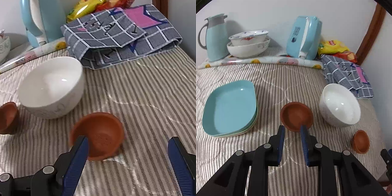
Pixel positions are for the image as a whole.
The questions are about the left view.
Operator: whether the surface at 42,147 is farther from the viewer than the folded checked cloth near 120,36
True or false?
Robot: False.
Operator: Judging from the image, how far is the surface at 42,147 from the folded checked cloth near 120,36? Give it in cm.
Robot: Approx. 29.2 cm.
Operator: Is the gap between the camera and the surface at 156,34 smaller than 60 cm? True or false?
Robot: True.
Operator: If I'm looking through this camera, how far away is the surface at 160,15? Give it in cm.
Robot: Approx. 36.1 cm.
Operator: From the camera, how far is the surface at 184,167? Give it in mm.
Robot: Approx. 69 mm.
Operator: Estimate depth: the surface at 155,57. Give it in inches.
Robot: Approx. 13.1 in.
